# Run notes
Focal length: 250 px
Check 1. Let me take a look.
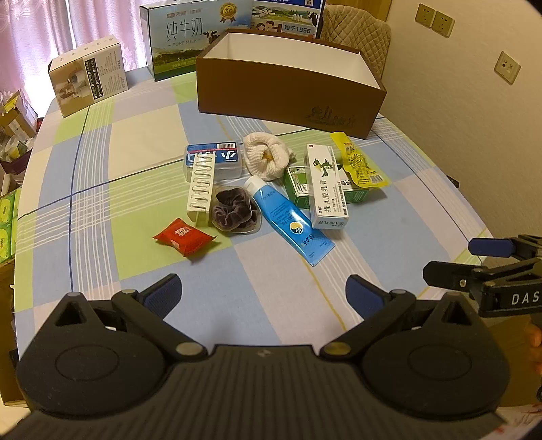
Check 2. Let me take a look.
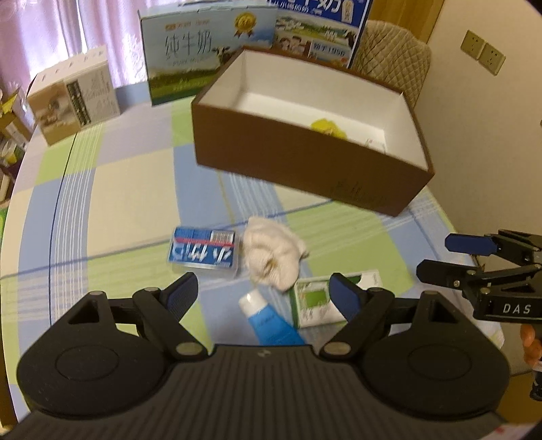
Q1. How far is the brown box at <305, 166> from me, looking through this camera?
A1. Looking through the camera, the brown box at <305, 166> is about 34.0 cm away.

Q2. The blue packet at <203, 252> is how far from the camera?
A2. From where the picture was taken, the blue packet at <203, 252> is about 28.4 cm away.

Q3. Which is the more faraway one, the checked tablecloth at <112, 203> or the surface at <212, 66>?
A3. Of the checked tablecloth at <112, 203> and the surface at <212, 66>, the more distant from the viewpoint is the surface at <212, 66>.

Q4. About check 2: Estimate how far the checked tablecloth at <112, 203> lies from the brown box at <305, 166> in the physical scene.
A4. A string stretched from the brown box at <305, 166> to the checked tablecloth at <112, 203> would measure 29.1 cm.

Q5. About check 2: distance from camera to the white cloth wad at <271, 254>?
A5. Measured from the camera, the white cloth wad at <271, 254> is 27.1 cm away.

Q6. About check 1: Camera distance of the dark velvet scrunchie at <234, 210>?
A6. The z-distance from the camera to the dark velvet scrunchie at <234, 210> is 29.8 cm.

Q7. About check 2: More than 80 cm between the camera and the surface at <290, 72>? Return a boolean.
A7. false

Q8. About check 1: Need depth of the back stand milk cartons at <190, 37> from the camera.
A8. Seen from the camera, the back stand milk cartons at <190, 37> lie at a depth of 48.5 cm.

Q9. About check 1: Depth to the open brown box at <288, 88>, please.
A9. The open brown box at <288, 88> sits 39.7 cm from the camera.

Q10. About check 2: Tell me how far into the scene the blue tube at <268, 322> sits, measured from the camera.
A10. Along the camera's viewing axis, the blue tube at <268, 322> is 25.5 cm out.

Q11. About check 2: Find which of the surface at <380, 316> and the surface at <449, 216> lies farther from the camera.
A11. Of the two, the surface at <380, 316> and the surface at <449, 216>, the farther is the surface at <449, 216>.

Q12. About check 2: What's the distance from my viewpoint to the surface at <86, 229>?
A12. The z-distance from the camera to the surface at <86, 229> is 30.4 cm.

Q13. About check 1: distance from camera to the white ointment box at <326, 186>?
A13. As far as I can tell, the white ointment box at <326, 186> is 29.8 cm from the camera.

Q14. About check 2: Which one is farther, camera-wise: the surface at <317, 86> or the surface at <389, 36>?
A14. Comparing the surface at <389, 36> and the surface at <317, 86>, the more distant object is the surface at <389, 36>.

